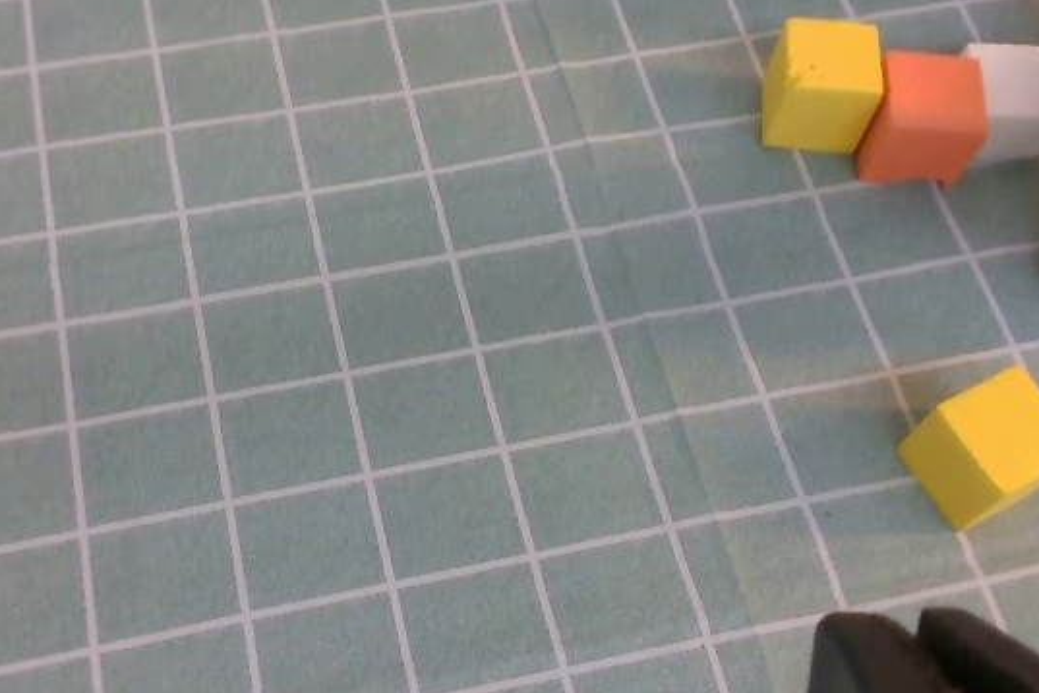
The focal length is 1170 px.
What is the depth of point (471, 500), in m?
0.401
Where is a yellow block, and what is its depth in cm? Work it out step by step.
Position in the image: (989, 448)
Edge pixels: (952, 397), (1025, 494)
Size in the image = √((1025 − 952)² + (494 − 397)²) = 121 px
Physical size ≈ 3.7 cm
Depth = focal length × physical size / size in the image = 1170 × 3.7 / 121 = 35.8 cm
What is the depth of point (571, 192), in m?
0.457
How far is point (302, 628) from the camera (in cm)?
38.0
